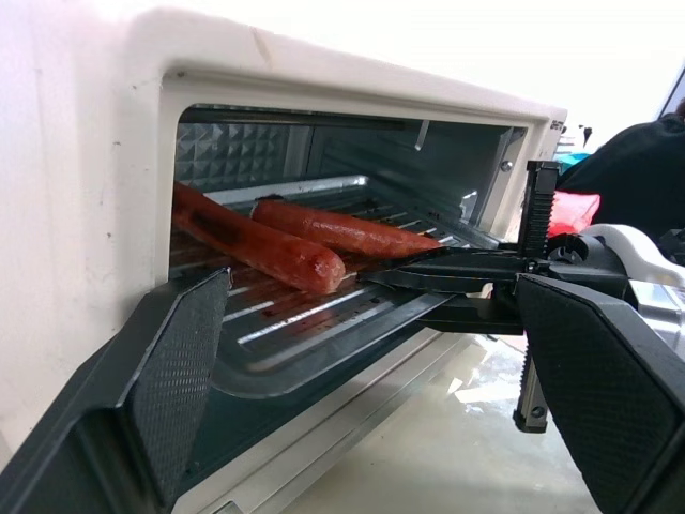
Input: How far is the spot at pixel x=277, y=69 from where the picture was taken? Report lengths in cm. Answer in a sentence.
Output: The range from the camera to the spot at pixel x=277, y=69 is 10 cm.
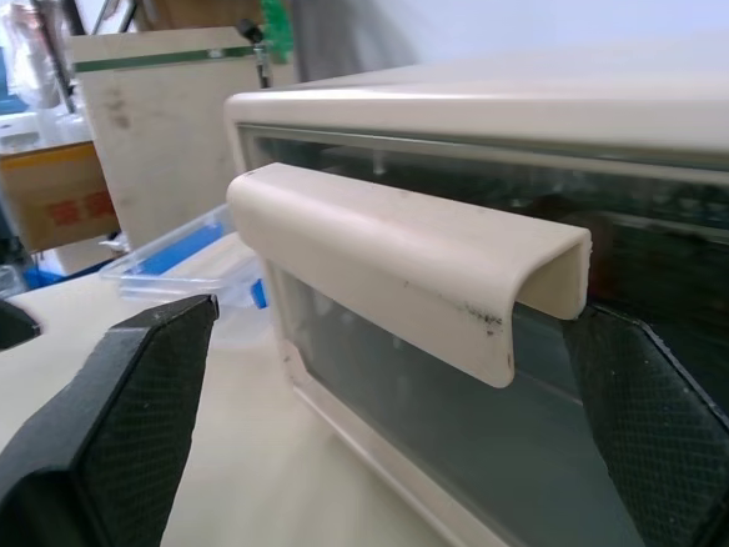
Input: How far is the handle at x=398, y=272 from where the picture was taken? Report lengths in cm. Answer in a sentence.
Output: The range from the camera to the handle at x=398, y=272 is 10 cm.
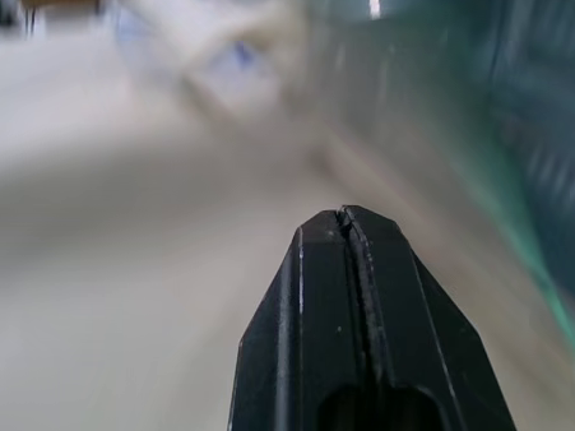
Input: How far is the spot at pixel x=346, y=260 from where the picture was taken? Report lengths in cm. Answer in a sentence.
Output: The range from the camera to the spot at pixel x=346, y=260 is 7 cm.
